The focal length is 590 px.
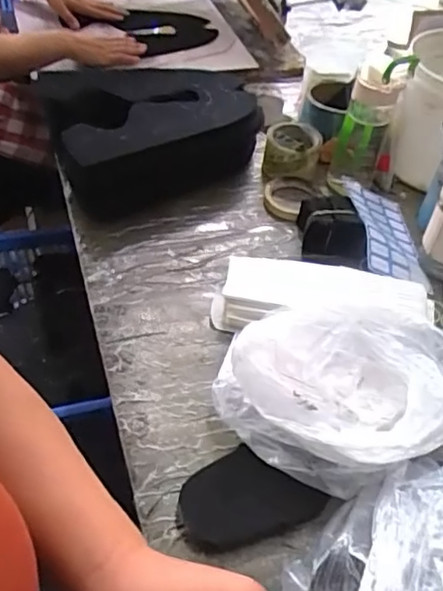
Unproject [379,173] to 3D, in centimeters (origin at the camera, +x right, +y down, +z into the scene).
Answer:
(25.9, -20.0, 97.6)

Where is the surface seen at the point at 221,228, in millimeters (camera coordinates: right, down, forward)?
(0, -100, 893)

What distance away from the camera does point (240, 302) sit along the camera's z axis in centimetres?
74.7

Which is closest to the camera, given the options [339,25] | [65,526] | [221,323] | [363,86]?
[65,526]

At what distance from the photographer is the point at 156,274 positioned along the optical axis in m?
0.810

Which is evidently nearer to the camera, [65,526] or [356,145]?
[65,526]

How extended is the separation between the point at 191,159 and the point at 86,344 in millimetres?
333

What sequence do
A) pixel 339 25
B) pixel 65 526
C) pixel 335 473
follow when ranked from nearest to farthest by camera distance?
pixel 65 526 → pixel 335 473 → pixel 339 25

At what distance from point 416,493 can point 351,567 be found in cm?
8.8

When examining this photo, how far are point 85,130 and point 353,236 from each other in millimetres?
404

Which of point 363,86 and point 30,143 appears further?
point 30,143

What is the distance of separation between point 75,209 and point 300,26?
0.839 metres

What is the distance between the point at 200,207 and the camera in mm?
914

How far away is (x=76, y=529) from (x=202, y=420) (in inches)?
13.43

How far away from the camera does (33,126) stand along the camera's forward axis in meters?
1.135

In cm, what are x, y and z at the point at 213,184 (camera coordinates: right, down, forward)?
(-1.2, -17.5, 93.8)

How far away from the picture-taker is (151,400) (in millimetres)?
684

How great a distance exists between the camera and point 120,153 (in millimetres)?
816

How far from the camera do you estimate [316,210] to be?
2.833ft

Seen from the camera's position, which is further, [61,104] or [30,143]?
[30,143]

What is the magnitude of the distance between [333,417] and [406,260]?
33.2cm

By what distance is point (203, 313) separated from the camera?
0.777m

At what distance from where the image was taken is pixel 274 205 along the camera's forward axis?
3.054ft
